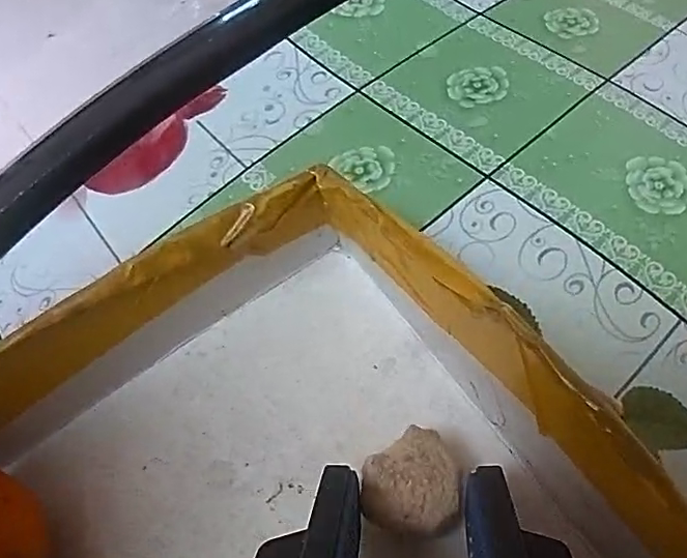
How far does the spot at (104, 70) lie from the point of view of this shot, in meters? approx. 1.626 meters
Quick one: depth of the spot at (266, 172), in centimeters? approx. 19.4 centimeters
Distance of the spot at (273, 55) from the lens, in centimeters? approx. 22.1 centimeters
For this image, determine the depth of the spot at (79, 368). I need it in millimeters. approx. 147 millimeters
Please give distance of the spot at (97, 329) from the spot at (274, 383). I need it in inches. approx. 1.8 inches
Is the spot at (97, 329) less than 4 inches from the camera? no
